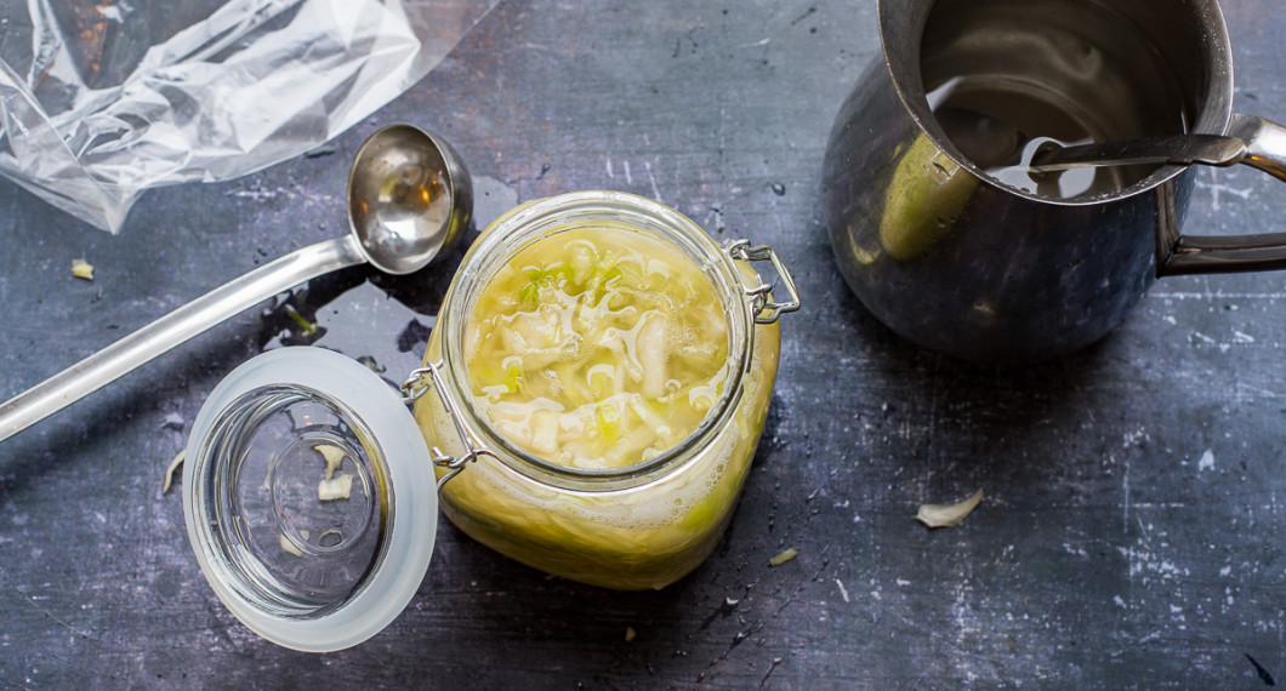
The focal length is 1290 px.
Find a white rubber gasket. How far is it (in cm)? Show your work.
Pixel: (402, 480)
Edges: (308, 347), (352, 645)
Span in pixels = sqrt((352 - 308)**2 + (645 - 347)**2) = 301 px
Actual span ~ 9.6 cm
Depth = focal length * actual span / span in pixels = 1290 * 9.6 / 301 = 41.1 cm
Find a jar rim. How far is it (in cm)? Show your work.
Pixel: (570, 218)
Edges: (451, 285), (750, 352)
Span in pixels = sqrt((750 - 451)**2 + (352 - 285)**2) = 306 px
Actual span ~ 10.2 cm
Depth = focal length * actual span / span in pixels = 1290 * 10.2 / 306 = 43.0 cm
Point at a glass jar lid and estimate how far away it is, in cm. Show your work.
Pixel: (308, 498)
Edges: (283, 349), (337, 647)
Span in pixels = sqrt((337 - 283)**2 + (647 - 349)**2) = 303 px
Actual span ~ 9.9 cm
Depth = focal length * actual span / span in pixels = 1290 * 9.9 / 303 = 42.1 cm
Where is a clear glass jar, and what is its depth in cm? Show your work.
Pixel: (619, 500)
Edges: (545, 569), (677, 215)
Span in pixels = sqrt((677 - 545)**2 + (569 - 215)**2) = 378 px
Actual span ~ 12.8 cm
Depth = focal length * actual span / span in pixels = 1290 * 12.8 / 378 = 43.7 cm
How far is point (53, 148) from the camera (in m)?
0.544
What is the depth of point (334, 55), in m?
0.567
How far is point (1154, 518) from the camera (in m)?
0.526
